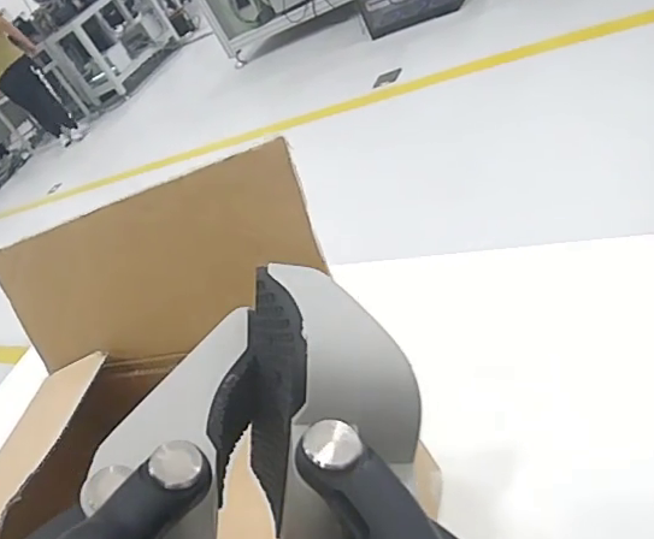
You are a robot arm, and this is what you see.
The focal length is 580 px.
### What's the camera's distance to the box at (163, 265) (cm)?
It's about 37.6 centimetres away.

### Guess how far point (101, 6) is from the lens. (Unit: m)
Roughly 4.763 metres from the viewpoint.

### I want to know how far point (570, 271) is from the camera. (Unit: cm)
51.1 centimetres from the camera.

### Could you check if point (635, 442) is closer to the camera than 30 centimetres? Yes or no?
No

